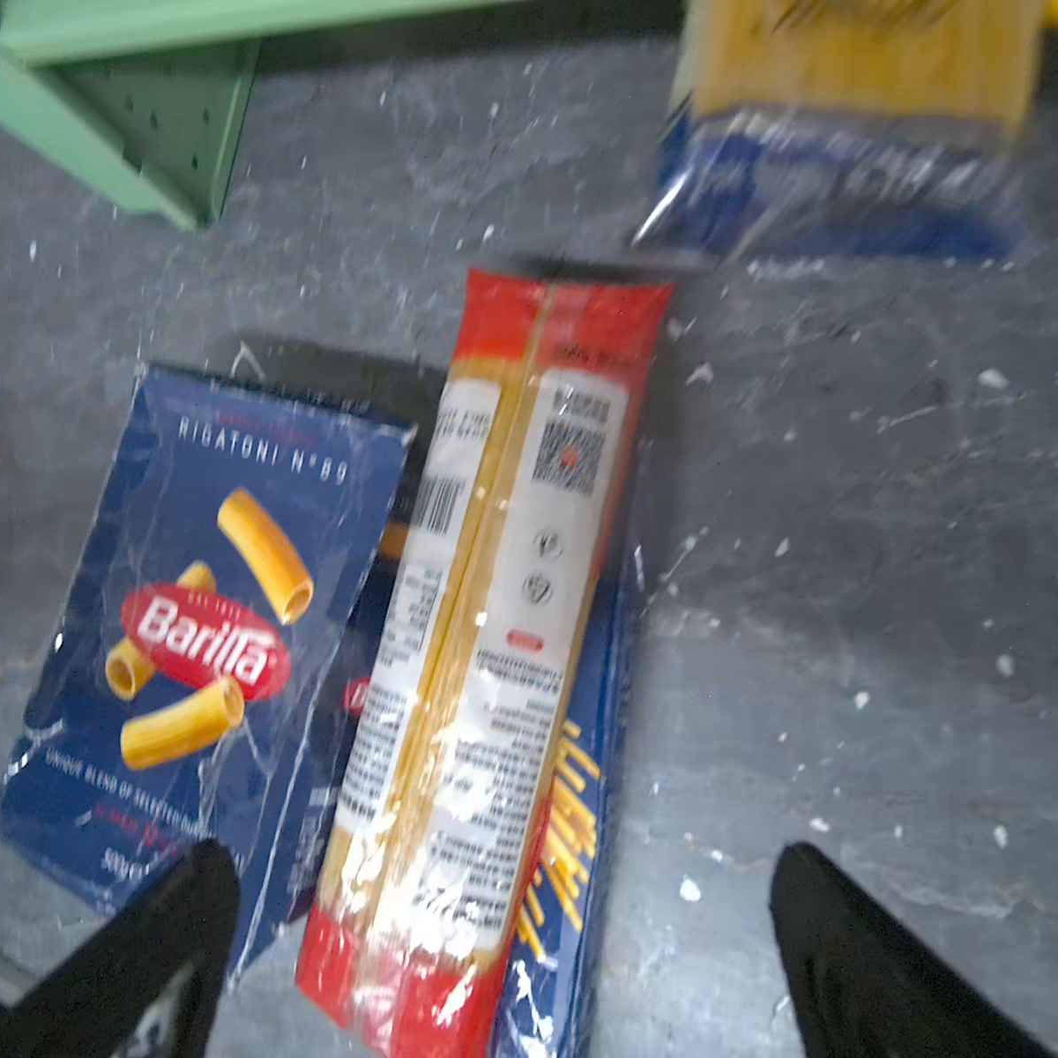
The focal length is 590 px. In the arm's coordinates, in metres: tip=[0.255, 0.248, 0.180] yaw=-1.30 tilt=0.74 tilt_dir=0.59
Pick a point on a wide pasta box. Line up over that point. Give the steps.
Wide pasta box: pixel (194, 703)
Spot straight below the gripper: (602, 754)
Gap right in the picture ≈ -0.162 m
Gap up in the picture ≈ 0.018 m
Picture right, in the arm's axes = (cos(yaw), sin(yaw)) = (cos(-1.30), sin(-1.30)) = (0.267, -0.964)
Picture up, in the arm's axes = (-sin(yaw), cos(yaw)) = (0.964, 0.267)
Move = gap right · picture right + gap up · picture up = -0.162 · (0.267, -0.964) + 0.018 · (0.964, 0.267) = (-0.026, 0.161) m
Goal = tip + move = (0.255, 0.248) + (-0.026, 0.161) = (0.229, 0.409) m
Distance to move = √((-0.026)² + 0.161²) = 0.163 m
Lined up before moving (within 0.02 m)? 0.163 ≥ 0.02, so no
